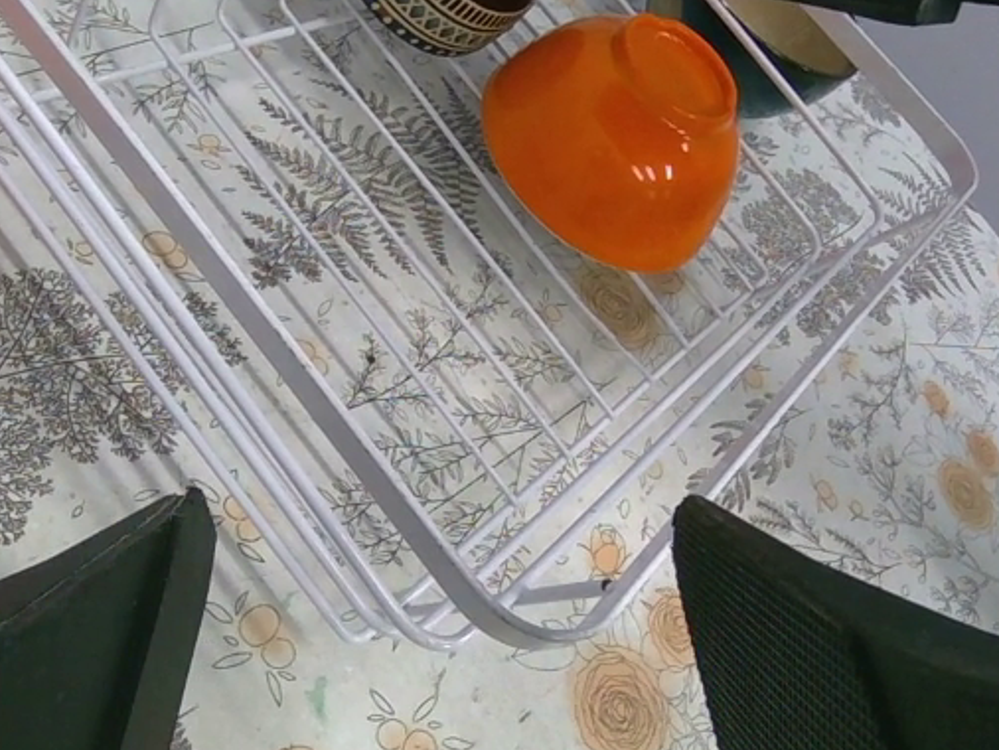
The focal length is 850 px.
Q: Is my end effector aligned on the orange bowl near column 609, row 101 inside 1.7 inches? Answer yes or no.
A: No.
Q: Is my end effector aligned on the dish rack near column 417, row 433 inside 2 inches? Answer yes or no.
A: No.
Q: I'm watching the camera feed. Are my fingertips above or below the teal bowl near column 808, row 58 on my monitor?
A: Below.
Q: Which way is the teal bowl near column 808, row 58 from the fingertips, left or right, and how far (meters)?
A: 0.180 meters to the right.
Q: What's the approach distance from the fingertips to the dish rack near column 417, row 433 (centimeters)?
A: 10.3 centimeters.
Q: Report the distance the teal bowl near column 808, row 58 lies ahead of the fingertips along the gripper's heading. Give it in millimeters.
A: 315 millimeters.
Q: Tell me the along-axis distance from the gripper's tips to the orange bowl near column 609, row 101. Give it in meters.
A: 0.207 meters.
